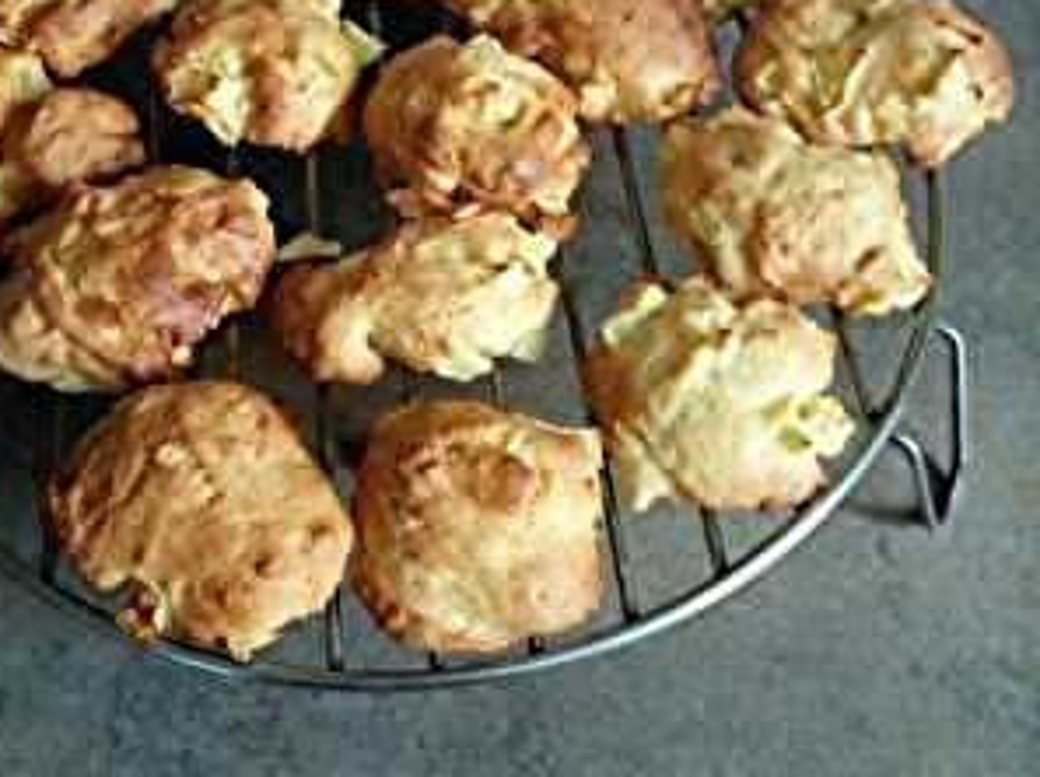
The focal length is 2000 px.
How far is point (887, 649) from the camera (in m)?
0.57
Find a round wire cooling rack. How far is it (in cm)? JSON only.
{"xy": [22, 439], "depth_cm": 60.8}
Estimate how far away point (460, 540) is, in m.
0.49
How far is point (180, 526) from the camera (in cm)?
49.4
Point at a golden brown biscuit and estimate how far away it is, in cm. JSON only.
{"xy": [201, 516], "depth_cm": 49.5}
